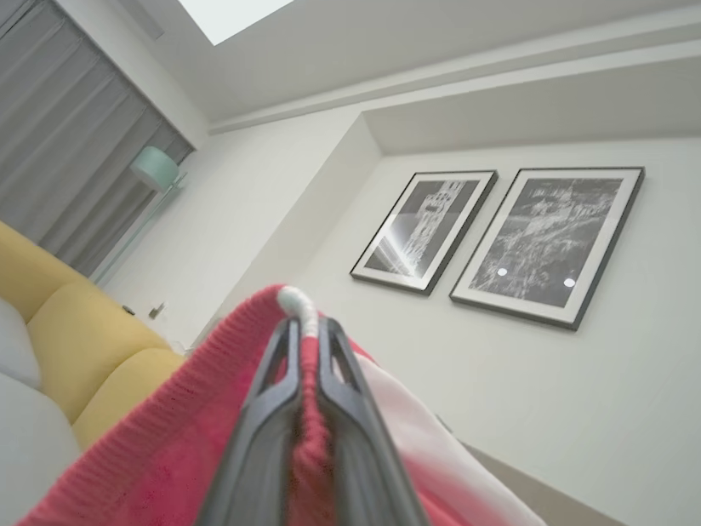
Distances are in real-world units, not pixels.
d(the point at (677, 523), the point at (521, 300)) ... 2.2 feet.
the point at (519, 127) → the point at (472, 140) length ... 0.7 feet.
measured distance the point at (160, 37) to the point at (265, 215) ... 6.4 feet.
the point at (265, 215) z distance from camera ... 6.8 feet.
depth at the point at (519, 127) ... 5.9 feet.
